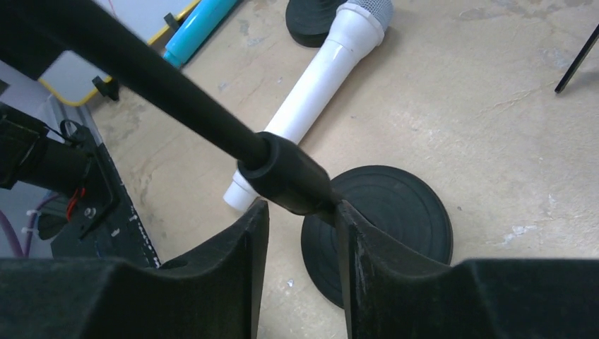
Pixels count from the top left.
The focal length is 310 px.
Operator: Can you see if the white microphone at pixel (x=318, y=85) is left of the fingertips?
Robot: no
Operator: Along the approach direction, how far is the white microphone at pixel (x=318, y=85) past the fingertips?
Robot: approximately 6 inches
